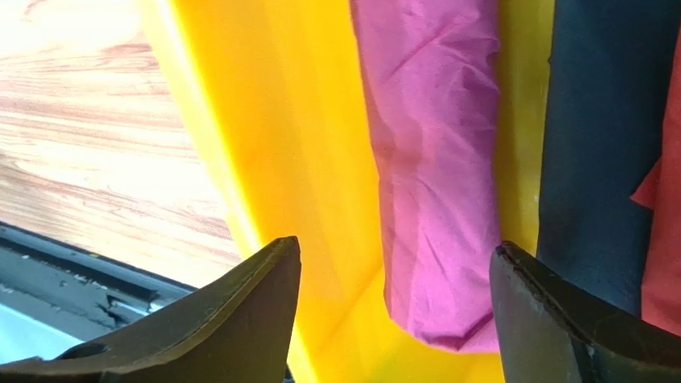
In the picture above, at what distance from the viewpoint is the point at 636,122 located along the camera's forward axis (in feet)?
0.368

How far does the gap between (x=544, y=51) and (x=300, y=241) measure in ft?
0.291

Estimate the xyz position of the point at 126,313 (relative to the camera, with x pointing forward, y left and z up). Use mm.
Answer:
(447, 173, -100)

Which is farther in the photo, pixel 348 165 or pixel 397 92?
pixel 348 165

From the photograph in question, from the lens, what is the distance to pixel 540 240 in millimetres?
148

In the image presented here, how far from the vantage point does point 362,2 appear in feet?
0.432

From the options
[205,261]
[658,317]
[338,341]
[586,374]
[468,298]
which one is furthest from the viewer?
[205,261]

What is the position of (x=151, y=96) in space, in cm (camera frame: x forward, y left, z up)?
(24.6, 8.4, 4.3)

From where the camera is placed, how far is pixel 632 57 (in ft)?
0.346

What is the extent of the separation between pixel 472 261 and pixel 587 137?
0.171 ft

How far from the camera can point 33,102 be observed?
0.308 m

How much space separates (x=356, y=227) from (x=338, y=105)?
4.4cm

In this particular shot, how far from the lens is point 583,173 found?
126mm

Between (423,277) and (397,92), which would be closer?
(397,92)

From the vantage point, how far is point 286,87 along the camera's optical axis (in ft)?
0.465

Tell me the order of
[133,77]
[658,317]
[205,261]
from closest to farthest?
[658,317] → [133,77] → [205,261]

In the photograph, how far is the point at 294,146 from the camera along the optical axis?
15.0 cm

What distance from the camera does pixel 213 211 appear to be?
28.1 centimetres

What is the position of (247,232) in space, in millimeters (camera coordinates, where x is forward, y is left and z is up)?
(147, 25, -11)

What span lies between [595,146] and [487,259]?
4.9 cm

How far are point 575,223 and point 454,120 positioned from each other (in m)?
0.043

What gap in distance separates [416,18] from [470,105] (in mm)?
26

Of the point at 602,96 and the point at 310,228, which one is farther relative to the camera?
the point at 310,228
